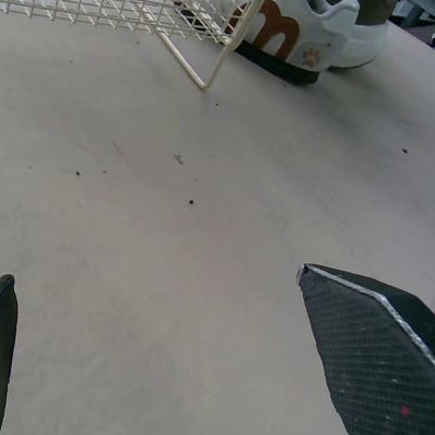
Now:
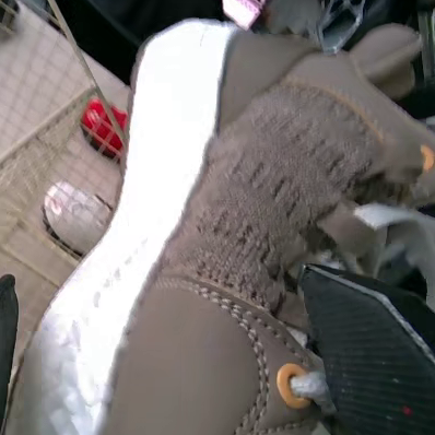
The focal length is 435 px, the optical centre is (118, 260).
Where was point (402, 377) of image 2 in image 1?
on the gripper
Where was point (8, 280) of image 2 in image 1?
on the gripper
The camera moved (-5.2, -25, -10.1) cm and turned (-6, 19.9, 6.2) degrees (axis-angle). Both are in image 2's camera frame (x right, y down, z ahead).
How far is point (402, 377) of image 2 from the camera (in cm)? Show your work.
Match in image 1: it moves with the camera, so can't triangulate
Depth by eye ≈ 6.7 cm
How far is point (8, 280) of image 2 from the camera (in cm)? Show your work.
Match in image 1: it moves with the camera, so can't triangulate
Depth by eye ≈ 8.8 cm
